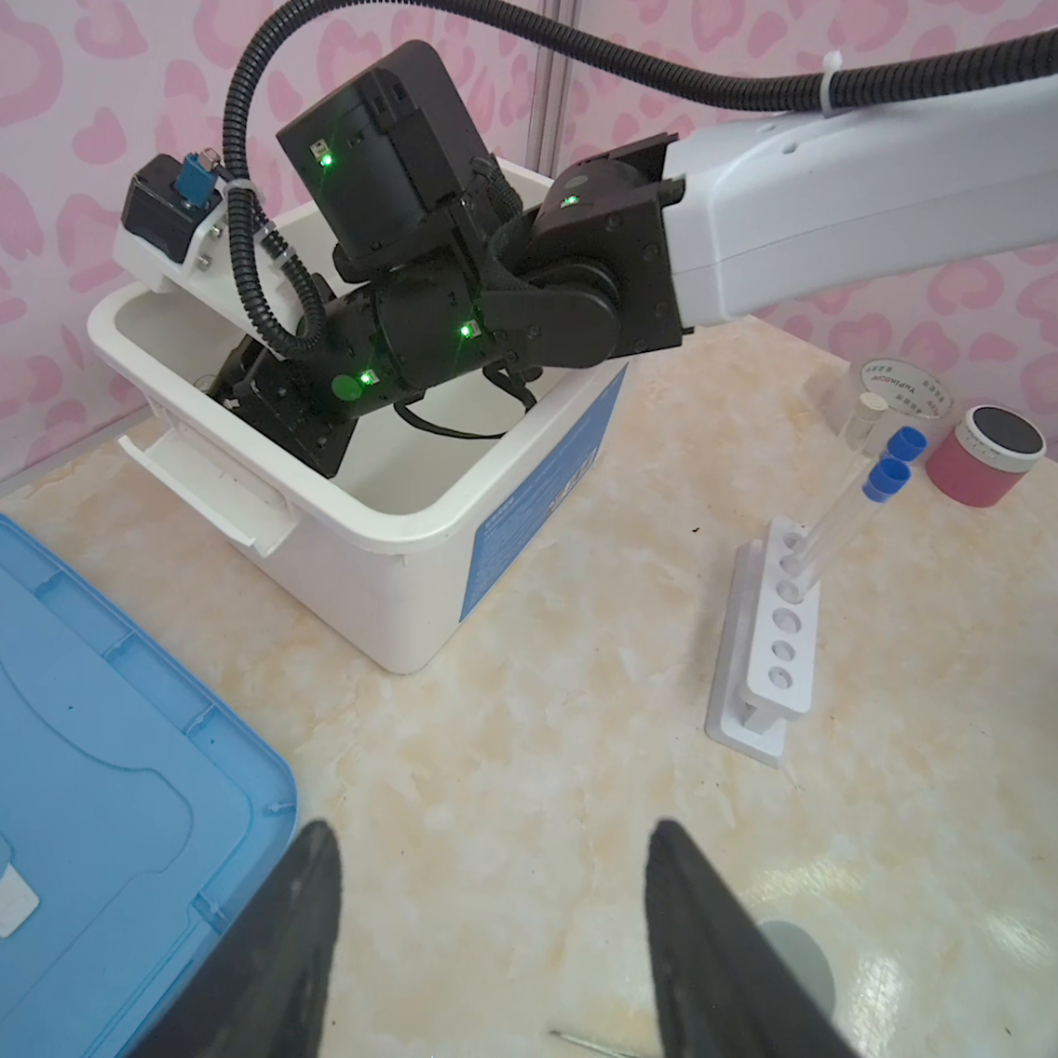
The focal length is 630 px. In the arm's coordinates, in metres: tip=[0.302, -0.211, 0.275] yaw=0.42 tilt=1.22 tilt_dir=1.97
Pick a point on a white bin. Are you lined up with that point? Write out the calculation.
White bin: at (389, 543)
Going straight down, the gripper lands at: (439, 1038)
Gap right in the image ≈ -0.030 m
Gap up in the image ≈ 0.133 m
Image right, in the arm's axes = (cos(yaw), sin(yaw)) = (cos(0.42), sin(0.42)) = (0.913, 0.408)
Image up, in the arm's axes = (-sin(yaw), cos(yaw)) = (-0.408, 0.913)
Move = gap right × image right + gap up × image up = -0.030 × (0.913, 0.408) + 0.133 × (-0.408, 0.913) = (-0.082, 0.109) m
New position = tip + move = (0.302, -0.211) + (-0.082, 0.109) = (0.220, -0.102) m
Length of the move = √((-0.082)² + 0.109²) = 0.136 m
Lined up (within 0.02 m)? 0.136 ≥ 0.02, so no
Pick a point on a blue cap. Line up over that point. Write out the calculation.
Blue cap: at (892, 473)
Going straight down, the gripper lands at: (439, 1038)
Gap right in the image ≈ 0.218 m
Gap up in the image ≈ 0.196 m
Image right, in the arm's axes = (cos(yaw), sin(yaw)) = (cos(0.42), sin(0.42)) = (0.913, 0.408)
Image up, in the arm's axes = (-sin(yaw), cos(yaw)) = (-0.408, 0.913)
Move = gap right × image right + gap up × image up = 0.218 × (0.913, 0.408) + 0.196 × (-0.408, 0.913) = (0.119, 0.268) m
New position = tip + move = (0.302, -0.211) + (0.119, 0.268) = (0.421, 0.057) m
Length of the move = √(0.119² + 0.268²) = 0.293 m
Lined up before the move (within 0.02 m)? 0.293 ≥ 0.02, so no
